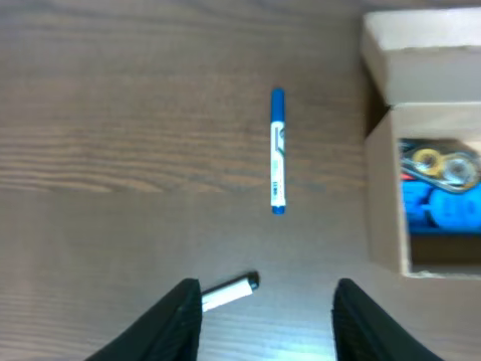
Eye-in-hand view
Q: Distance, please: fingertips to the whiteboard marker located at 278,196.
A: 253 millimeters.
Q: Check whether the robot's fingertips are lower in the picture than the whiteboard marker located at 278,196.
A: Yes.
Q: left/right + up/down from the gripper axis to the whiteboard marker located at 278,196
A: Right 15 millimeters; down 96 millimeters.
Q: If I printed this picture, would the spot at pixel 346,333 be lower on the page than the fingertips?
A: Yes.
